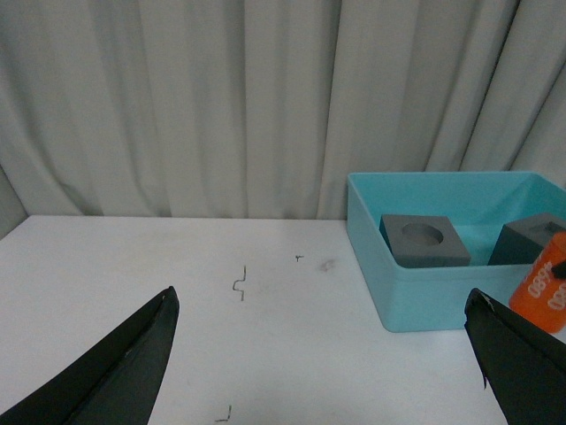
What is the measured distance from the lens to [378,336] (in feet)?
1.329

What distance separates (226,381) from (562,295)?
31.1cm

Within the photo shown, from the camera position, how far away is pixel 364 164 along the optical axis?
0.546 metres

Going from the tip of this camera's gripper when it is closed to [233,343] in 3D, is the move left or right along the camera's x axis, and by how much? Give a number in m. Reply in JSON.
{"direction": "left", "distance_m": 0.063}

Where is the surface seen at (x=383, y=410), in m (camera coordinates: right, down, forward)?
(0.095, 0.182, 0.331)

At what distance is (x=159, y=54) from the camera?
45.1 centimetres

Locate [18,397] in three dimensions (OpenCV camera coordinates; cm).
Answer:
(-25.6, 17.4, 33.9)

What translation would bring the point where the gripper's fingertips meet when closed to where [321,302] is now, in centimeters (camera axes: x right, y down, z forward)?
(4.1, 8.7, 34.9)

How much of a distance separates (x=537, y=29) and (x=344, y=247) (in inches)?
14.91

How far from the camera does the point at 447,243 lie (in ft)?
1.368

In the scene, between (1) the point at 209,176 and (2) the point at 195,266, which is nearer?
(2) the point at 195,266

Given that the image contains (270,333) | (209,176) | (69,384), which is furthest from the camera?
(209,176)

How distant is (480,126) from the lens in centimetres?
52.5

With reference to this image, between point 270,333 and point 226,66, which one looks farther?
point 226,66

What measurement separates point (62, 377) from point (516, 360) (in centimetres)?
9.7

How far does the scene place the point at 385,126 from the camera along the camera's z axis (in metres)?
0.509

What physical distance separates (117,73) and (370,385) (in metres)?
0.493

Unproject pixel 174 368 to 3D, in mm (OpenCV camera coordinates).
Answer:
(-113, 157, 366)

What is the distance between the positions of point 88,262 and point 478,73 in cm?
60.9

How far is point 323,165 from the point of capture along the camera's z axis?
552 mm

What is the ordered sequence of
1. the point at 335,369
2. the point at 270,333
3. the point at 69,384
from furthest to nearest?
the point at 270,333 → the point at 335,369 → the point at 69,384

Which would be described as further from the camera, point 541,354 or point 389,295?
point 389,295

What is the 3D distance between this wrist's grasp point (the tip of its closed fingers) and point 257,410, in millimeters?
280

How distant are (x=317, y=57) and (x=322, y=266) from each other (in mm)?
284

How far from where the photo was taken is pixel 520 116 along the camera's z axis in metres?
0.511

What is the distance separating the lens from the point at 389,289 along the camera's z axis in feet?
1.259

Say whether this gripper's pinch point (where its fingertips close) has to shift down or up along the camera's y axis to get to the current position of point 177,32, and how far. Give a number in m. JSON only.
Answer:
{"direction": "up", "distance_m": 0.251}
